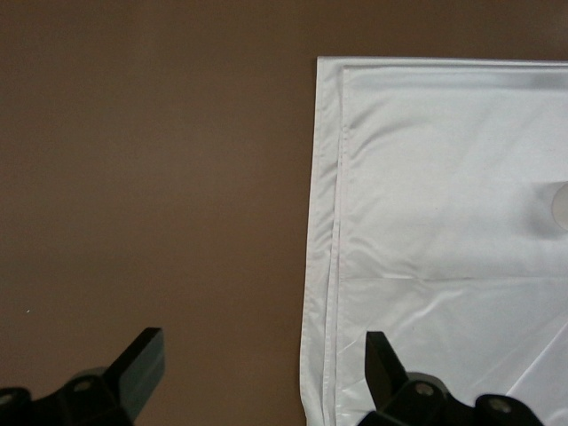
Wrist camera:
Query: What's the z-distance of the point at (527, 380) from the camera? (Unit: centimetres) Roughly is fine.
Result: About 60cm.
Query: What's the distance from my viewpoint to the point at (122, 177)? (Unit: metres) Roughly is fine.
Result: About 0.60m.
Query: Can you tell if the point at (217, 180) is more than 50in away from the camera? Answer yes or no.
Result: No.
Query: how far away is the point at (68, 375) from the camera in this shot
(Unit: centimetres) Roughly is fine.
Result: About 64cm.
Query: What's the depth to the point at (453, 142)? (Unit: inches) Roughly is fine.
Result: About 22in.
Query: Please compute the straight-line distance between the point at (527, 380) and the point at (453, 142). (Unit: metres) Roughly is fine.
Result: About 0.43m.
